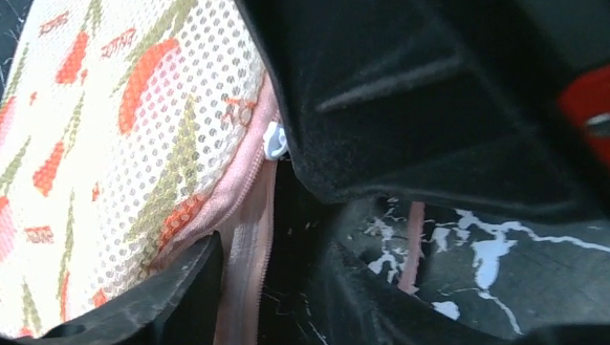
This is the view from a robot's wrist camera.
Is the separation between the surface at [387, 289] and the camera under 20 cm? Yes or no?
yes
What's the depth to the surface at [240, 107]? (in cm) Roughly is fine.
about 13 cm
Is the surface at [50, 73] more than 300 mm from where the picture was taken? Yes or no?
no
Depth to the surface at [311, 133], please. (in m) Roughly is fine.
about 0.10 m
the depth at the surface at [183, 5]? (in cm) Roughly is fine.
about 14 cm
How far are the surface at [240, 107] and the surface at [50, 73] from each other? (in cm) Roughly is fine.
about 10 cm
